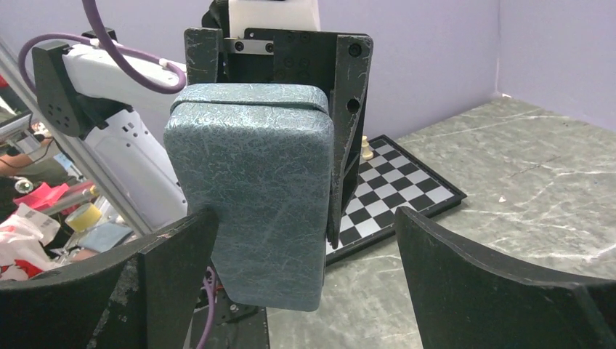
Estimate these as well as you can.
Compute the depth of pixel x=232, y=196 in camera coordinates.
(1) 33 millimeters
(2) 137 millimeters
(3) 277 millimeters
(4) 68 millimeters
2
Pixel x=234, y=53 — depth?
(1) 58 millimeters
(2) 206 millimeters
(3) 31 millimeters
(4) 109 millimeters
2
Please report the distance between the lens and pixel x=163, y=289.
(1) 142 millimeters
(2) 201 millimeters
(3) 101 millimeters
3
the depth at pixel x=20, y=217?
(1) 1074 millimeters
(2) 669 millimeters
2
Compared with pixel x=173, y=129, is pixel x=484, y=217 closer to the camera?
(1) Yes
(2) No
2
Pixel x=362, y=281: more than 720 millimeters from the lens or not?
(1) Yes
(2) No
2
